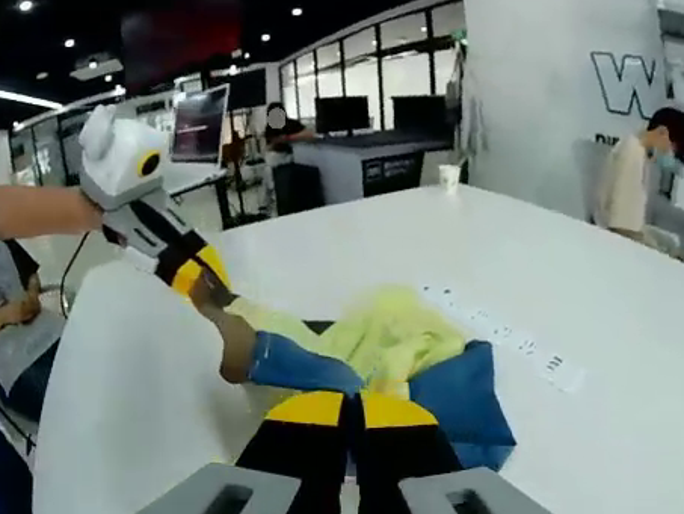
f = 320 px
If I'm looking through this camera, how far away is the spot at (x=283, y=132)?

3.151 metres

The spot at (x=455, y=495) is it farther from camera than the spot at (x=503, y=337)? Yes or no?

No

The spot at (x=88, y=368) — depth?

0.322 metres

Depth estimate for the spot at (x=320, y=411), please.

0.090 metres

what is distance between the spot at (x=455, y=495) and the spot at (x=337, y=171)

2.569 metres

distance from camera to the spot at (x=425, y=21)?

3.090 metres

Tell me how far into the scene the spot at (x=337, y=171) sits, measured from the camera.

2.511 metres

